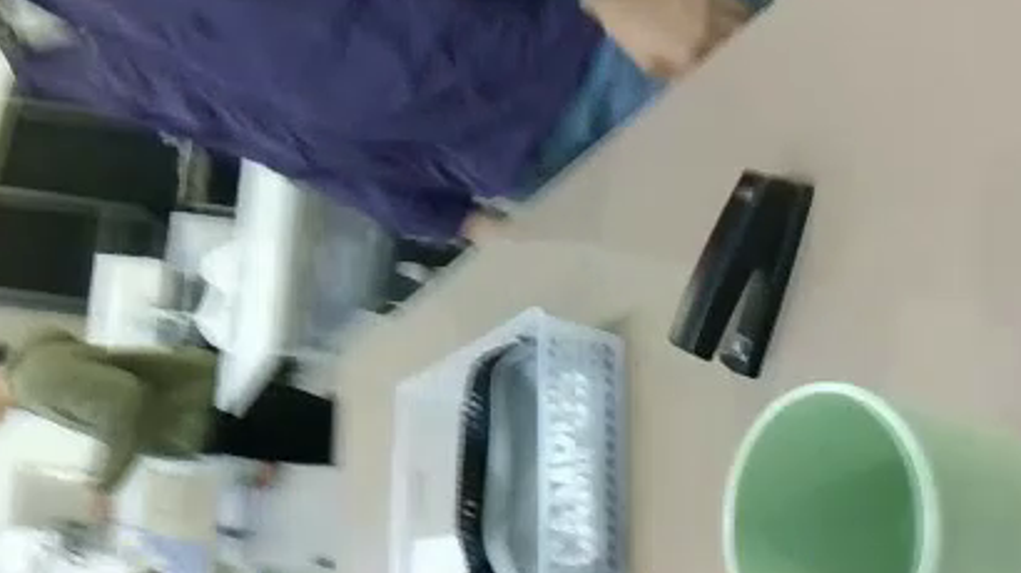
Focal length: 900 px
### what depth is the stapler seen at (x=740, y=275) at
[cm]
It's about 49.7 centimeters away.

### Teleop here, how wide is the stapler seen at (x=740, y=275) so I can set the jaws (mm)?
Just about 55 millimeters.

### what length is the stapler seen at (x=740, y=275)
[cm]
11.0 centimeters, roughly.

